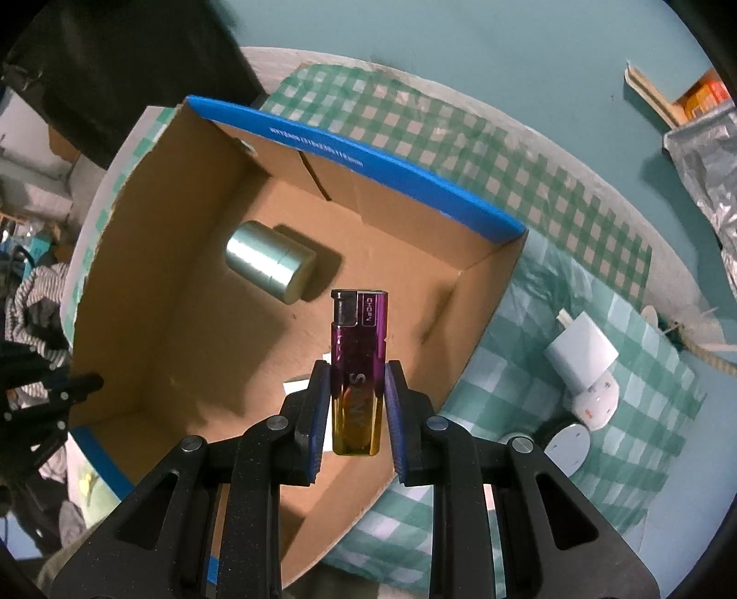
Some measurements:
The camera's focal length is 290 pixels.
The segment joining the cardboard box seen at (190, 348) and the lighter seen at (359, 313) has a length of two hundred ten millimetres.
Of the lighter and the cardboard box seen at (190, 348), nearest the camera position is the lighter.
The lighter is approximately twenty-one millimetres in width.
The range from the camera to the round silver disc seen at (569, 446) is one hundred sixty-six millimetres.
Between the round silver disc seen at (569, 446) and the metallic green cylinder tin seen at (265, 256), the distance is two hundred ninety millimetres.
